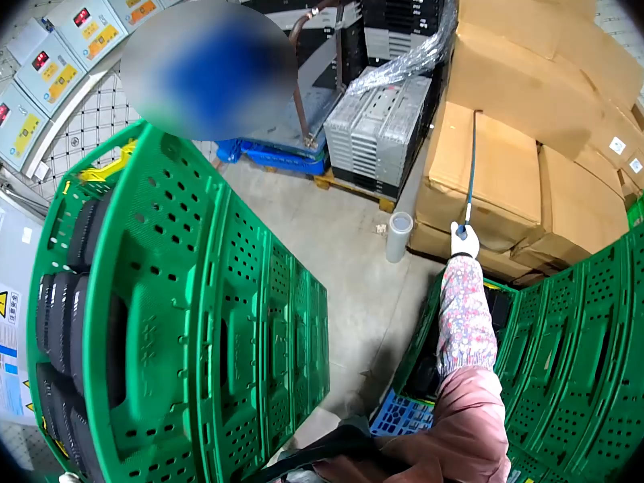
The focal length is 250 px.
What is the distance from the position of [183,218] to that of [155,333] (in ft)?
0.519

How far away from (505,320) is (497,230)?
1.567 ft

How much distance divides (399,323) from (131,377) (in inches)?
54.18

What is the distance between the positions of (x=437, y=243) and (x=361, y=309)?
0.632m

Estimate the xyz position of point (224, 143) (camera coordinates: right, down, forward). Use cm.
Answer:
(-86.6, -87.0, 195.0)

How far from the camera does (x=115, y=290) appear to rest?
0.190m

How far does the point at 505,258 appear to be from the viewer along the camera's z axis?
0.908 m

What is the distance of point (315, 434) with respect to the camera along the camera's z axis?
41.36 inches

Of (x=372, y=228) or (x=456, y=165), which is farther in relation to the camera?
(x=372, y=228)

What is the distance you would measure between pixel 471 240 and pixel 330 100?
3.624ft

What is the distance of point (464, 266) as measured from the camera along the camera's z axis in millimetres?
488

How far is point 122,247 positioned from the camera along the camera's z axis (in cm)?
20.2

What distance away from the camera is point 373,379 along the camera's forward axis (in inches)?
48.15

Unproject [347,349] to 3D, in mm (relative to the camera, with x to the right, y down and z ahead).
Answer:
(143, 607, 1296)

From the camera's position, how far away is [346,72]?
112.6 cm

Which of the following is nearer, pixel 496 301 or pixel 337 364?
pixel 496 301

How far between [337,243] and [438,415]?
1.358 m

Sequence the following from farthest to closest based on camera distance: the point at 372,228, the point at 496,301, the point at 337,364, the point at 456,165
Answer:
the point at 372,228 → the point at 337,364 → the point at 496,301 → the point at 456,165

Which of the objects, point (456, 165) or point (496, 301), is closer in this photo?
point (456, 165)

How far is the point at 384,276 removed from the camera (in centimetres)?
146.0

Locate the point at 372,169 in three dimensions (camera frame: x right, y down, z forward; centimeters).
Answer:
(26.2, -37.4, 124.3)

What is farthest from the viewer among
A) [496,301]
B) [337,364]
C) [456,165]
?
[337,364]

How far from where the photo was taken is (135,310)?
209 millimetres
